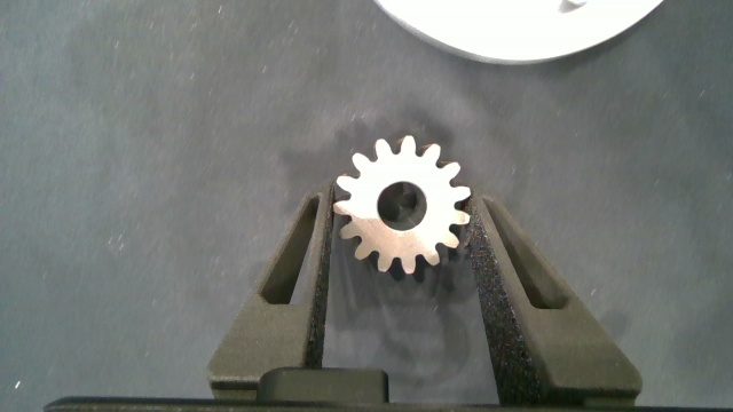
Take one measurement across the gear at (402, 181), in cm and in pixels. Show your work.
Real span ~ 4.0 cm
Opposite edges: (399, 261), (405, 137)
Span in pixels = sqrt((405 - 399)**2 + (261 - 137)**2) = 124 px
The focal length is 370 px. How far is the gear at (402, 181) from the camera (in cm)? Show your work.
Distance = focal length * real span / span in pixels = 370 * 4.0 / 124 = 11.9 cm
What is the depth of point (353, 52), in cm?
12.9
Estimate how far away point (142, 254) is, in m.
0.135
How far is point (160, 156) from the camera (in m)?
0.131
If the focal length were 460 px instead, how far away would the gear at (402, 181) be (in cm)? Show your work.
Distance = focal length * real span / span in pixels = 460 * 4.0 / 124 = 14.8 cm
